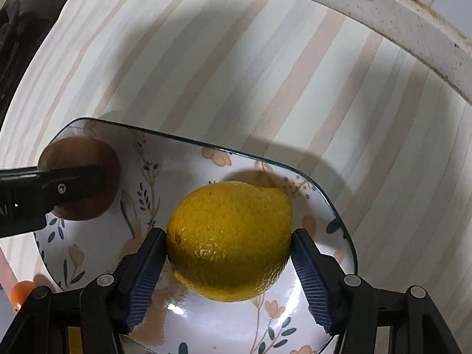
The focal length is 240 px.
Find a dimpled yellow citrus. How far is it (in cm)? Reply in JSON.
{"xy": [228, 233], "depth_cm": 9.3}
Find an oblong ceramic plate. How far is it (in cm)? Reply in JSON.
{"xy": [267, 335], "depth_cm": 13.7}
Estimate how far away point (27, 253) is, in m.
0.22
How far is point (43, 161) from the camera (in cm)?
12.4
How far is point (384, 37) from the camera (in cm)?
14.3
